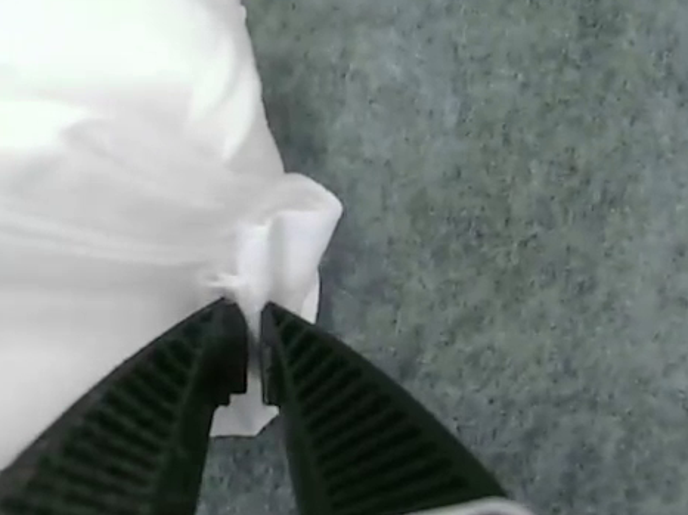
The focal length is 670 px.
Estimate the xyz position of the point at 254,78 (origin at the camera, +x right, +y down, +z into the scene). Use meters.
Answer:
(-0.017, -0.033, 0.123)

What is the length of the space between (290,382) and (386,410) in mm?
15

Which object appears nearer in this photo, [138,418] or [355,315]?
[138,418]

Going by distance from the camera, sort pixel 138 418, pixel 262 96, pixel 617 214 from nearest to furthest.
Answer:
1. pixel 138 418
2. pixel 262 96
3. pixel 617 214

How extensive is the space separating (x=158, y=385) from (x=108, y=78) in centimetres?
5.4

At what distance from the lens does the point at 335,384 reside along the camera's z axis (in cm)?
10.3

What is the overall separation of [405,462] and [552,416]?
0.071 meters

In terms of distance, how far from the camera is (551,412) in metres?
0.151

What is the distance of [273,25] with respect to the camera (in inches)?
5.05

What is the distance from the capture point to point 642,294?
15.6cm

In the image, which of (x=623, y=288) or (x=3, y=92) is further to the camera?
(x=623, y=288)

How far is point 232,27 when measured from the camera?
0.396 feet

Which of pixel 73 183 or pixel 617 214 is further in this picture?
pixel 617 214

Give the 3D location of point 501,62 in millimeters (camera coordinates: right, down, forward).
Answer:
(33, -41, 143)

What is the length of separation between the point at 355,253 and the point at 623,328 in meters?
0.065

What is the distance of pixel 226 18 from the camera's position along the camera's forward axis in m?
0.121

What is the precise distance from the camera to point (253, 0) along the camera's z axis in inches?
5.00

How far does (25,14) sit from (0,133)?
0.021 meters

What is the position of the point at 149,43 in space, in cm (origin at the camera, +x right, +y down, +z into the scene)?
(-3.4, -3.8, 11.5)

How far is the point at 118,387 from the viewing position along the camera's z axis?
10.0cm

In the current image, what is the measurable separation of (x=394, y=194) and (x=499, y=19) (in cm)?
4.3

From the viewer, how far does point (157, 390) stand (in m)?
0.102

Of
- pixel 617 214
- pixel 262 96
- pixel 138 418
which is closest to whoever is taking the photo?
pixel 138 418
